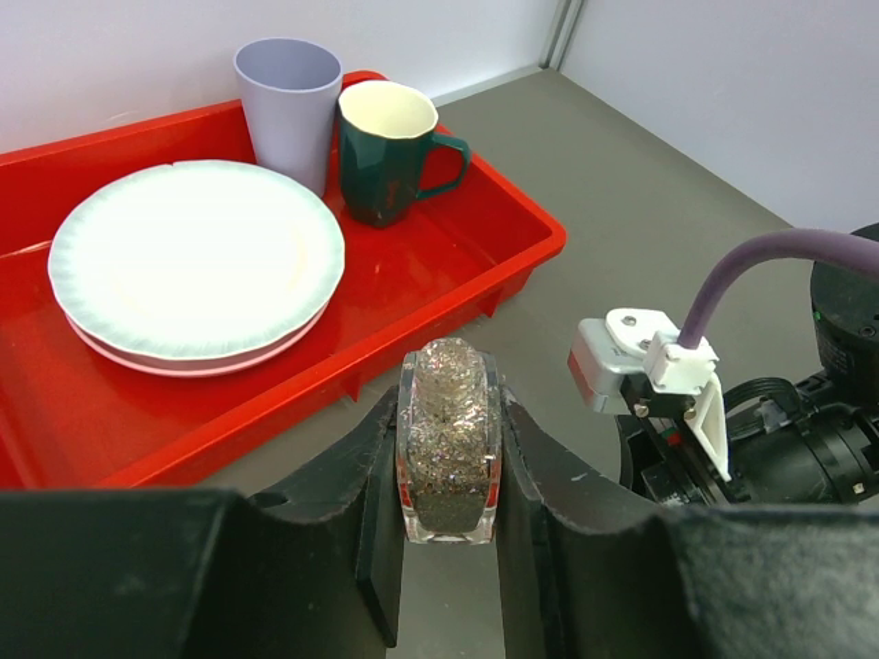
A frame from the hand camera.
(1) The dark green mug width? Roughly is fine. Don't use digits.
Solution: ninety-seven millimetres
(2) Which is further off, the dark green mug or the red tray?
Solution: the dark green mug
